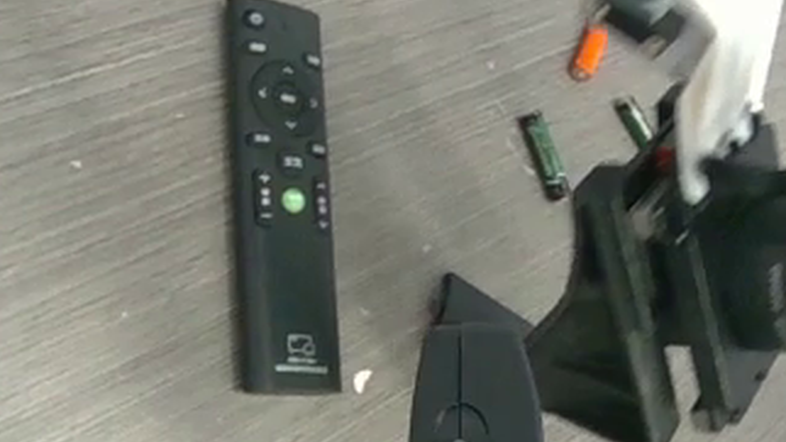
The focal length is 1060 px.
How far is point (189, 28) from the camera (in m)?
0.392
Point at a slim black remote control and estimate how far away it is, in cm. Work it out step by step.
Location: (272, 30)
Endpoints: (272, 1), (291, 391)
Size in pixels = sqrt((291 - 272)^2 + (391 - 1)^2) = 390 px
Real size: about 15.0 cm
Depth = focal length * real size / size in pixels = 1060 * 15.0 / 390 = 40.8 cm
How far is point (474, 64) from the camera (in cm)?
48.6
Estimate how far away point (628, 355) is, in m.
0.339
